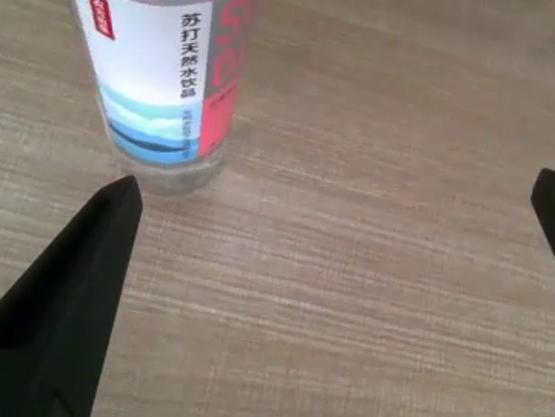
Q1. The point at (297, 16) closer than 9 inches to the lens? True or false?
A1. false

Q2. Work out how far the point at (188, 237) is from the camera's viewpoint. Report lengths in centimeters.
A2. around 26.2 centimeters

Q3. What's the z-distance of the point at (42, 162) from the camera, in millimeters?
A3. around 259 millimeters

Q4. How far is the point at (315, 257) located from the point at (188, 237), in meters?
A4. around 0.069 meters

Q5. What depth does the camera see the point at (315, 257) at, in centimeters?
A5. around 27.2 centimeters

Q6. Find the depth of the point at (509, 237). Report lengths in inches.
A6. around 11.8 inches

